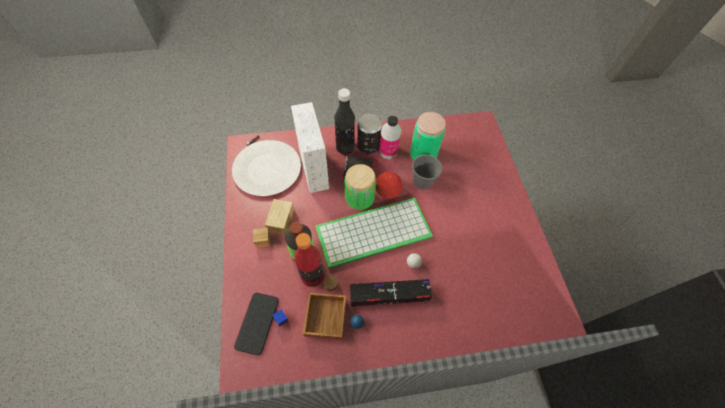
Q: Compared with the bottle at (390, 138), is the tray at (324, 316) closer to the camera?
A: Yep
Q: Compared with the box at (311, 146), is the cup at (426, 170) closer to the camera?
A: Nope
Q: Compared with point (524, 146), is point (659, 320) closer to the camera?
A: Yep
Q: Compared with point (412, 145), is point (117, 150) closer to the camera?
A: Nope
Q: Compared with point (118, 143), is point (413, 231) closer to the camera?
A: Yep
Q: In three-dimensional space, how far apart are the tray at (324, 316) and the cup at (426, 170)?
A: 52.2 centimetres
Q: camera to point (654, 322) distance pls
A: 103.5 centimetres
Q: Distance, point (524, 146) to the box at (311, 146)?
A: 177.1 centimetres
